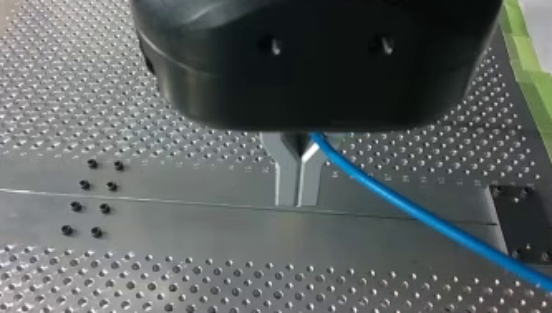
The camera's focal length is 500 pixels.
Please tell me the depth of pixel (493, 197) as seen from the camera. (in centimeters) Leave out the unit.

55.9

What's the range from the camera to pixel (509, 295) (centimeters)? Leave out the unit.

48.6

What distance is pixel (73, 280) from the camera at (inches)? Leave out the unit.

18.6

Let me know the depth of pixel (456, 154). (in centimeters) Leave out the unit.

60.6

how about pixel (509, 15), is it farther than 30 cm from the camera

Yes.

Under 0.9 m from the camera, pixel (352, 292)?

Yes.

